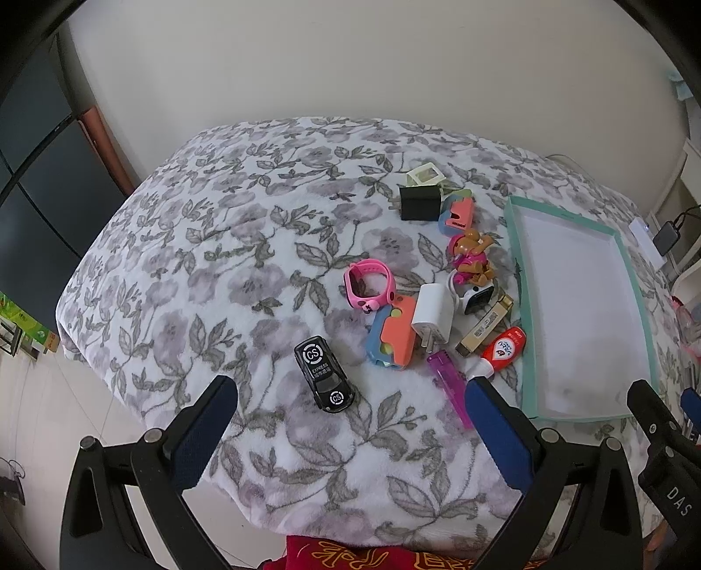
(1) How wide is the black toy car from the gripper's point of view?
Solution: 3.1 cm
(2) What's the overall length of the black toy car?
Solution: 7.0 cm
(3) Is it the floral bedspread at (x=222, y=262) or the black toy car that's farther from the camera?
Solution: the floral bedspread
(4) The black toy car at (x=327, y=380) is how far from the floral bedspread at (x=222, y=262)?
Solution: 22.3 cm
